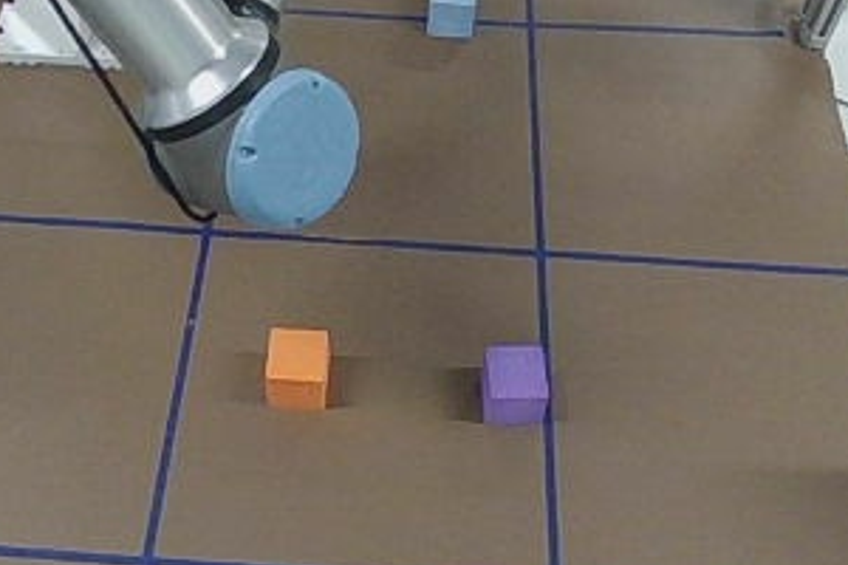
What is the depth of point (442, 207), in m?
1.272
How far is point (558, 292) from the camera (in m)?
1.203
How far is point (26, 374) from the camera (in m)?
1.138
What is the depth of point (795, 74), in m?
1.399
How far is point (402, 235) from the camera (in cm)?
124.8
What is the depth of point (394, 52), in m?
1.426
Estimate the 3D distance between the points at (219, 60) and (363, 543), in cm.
52.3
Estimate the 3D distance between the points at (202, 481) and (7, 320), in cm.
30.6
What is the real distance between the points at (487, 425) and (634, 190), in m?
0.383
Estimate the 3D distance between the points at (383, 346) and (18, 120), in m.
0.575
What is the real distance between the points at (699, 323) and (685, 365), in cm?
5.8
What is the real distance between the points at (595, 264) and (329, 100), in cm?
56.2
